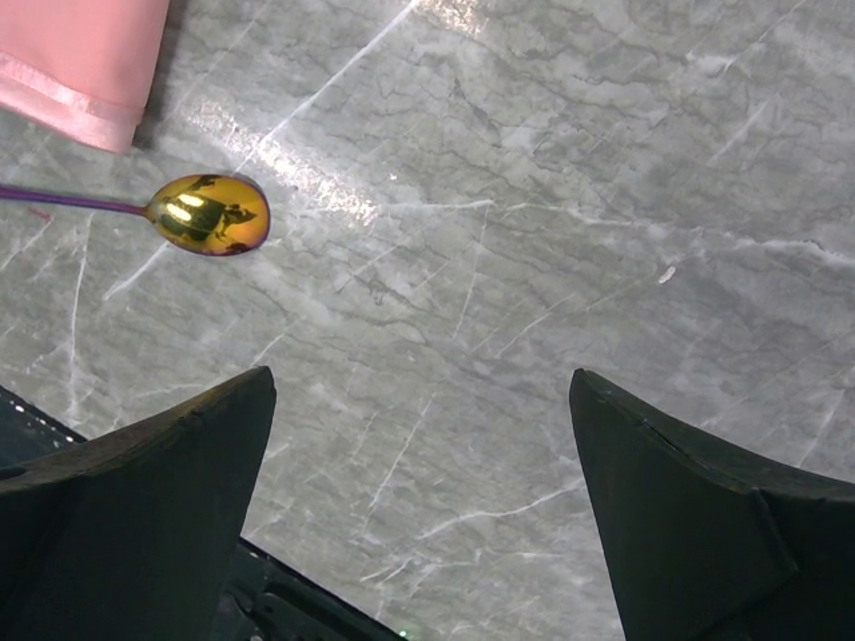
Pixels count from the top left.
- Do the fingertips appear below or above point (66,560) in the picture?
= above
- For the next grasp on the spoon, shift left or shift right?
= left
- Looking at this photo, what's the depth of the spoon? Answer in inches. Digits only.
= 9.7
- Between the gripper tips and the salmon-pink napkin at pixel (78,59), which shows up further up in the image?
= the salmon-pink napkin at pixel (78,59)
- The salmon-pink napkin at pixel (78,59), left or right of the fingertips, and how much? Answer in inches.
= left: 5.9
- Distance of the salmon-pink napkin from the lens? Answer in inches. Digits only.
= 8.8
